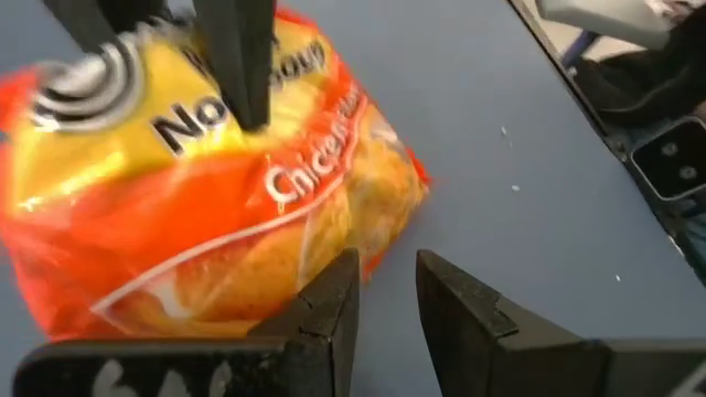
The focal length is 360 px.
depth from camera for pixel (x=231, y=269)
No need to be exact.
0.08 m
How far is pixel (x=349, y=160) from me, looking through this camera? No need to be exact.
0.11 m
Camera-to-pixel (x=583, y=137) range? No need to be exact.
0.26 m
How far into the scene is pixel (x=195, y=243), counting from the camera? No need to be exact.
0.07 m
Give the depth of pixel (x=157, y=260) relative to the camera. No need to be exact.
0.07 m
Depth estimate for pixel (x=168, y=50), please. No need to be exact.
0.07 m
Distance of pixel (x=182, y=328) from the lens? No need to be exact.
0.07 m
